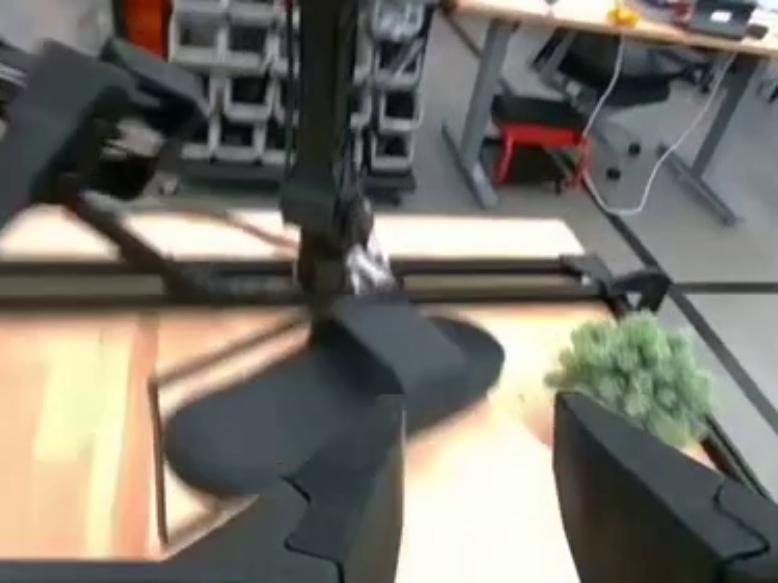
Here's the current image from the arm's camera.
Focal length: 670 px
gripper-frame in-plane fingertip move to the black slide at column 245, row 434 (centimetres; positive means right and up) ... (-10.6, -14.8)
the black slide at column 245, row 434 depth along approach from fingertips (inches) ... 9.4
